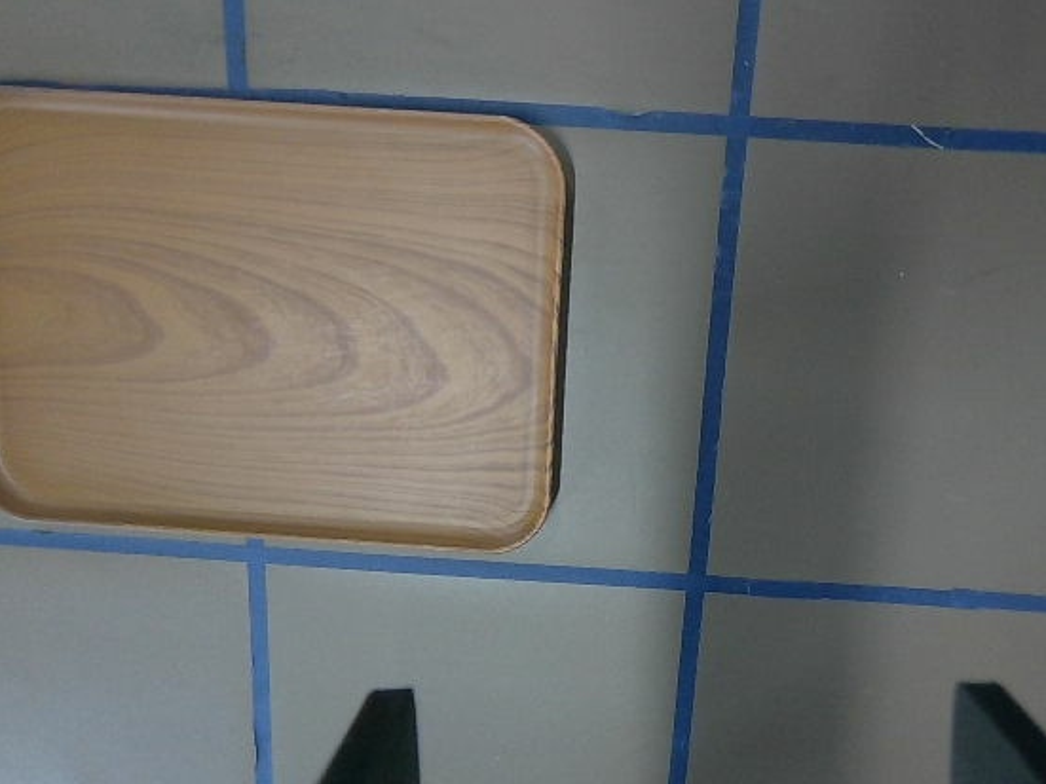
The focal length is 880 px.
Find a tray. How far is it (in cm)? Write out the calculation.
Location: (278, 314)
Opposite edges: (260, 533), (287, 105)
Span in the image = √((287 − 260)² + (533 − 105)²) = 429 px
True span ≈ 22.6 cm
Distance from the camera = focal length × true span / span in the image = 880 × 22.6 / 429 = 46.4 cm
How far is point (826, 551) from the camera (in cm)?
47.8
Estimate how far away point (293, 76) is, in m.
0.43
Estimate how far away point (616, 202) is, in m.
0.44
